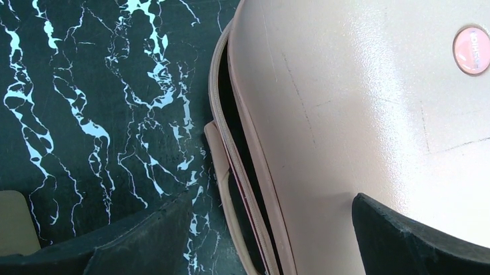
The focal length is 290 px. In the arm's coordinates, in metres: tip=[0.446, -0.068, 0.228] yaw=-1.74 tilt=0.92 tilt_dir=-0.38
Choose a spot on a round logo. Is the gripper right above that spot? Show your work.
Round logo: at (472, 42)
Going straight down, the gripper lands at: (245, 186)
Error right in the image ≈ 0.102 m
Error up in the image ≈ 0.082 m
Image right, in the arm's axes = (cos(yaw), sin(yaw)) = (cos(-1.74), sin(-1.74)) = (-0.168, -0.986)
Image up, in the arm's axes = (-sin(yaw), cos(yaw)) = (0.986, -0.168)
Move = error right × image right + error up × image up = 0.102 × (-0.168, -0.986) + 0.082 × (0.986, -0.168) = (0.064, -0.114) m
Target = tip + move = (0.446, -0.068) + (0.064, -0.114) = (0.510, -0.182) m
Length of the move = √(0.064² + (-0.114)²) = 0.131 m
Lined up (within 0.02 m)? 0.131 ≥ 0.02, so no
